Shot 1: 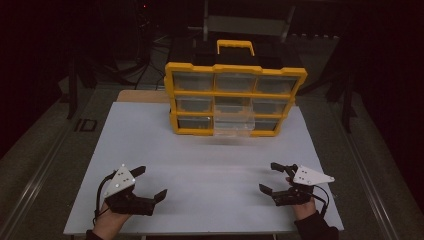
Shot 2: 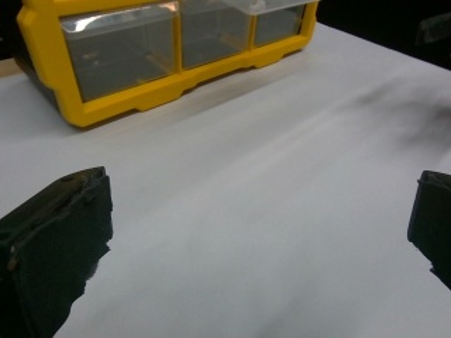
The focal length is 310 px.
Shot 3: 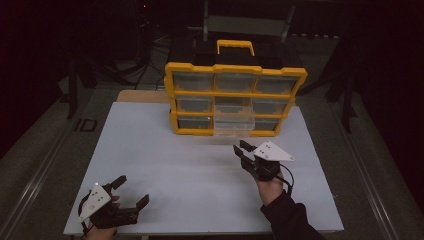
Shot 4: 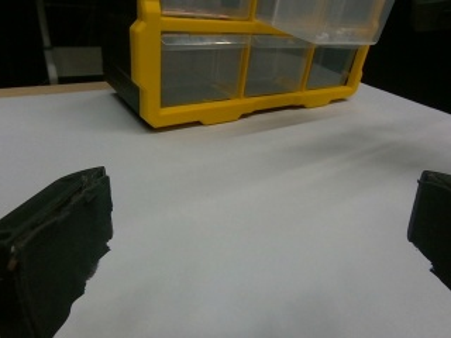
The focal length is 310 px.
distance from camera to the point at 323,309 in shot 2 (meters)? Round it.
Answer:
Roughly 0.20 meters
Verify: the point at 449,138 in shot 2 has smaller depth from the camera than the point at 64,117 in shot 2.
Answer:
No
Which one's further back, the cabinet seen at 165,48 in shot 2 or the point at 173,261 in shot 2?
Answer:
The cabinet seen at 165,48 in shot 2
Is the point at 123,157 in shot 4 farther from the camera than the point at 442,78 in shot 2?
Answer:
No
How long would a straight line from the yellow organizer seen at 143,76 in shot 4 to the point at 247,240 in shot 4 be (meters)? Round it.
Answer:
Roughly 0.19 meters
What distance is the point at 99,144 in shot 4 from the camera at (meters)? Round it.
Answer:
Roughly 0.31 meters
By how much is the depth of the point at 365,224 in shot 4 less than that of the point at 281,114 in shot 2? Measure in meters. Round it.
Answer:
0.10 meters
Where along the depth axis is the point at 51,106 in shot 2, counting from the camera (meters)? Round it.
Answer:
Roughly 0.34 meters
